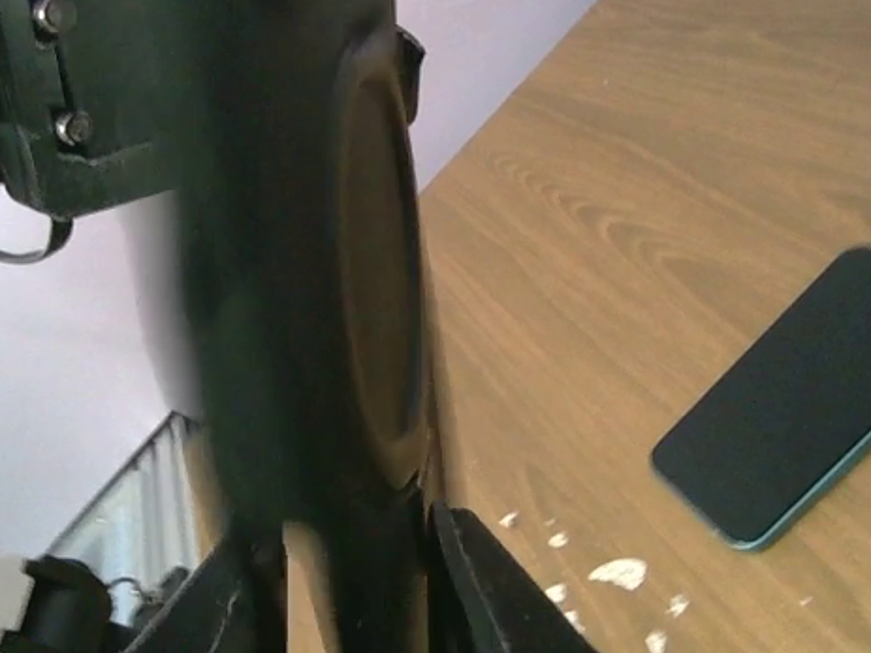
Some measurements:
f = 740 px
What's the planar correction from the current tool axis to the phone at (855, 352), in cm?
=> right 21.8 cm, down 9.0 cm
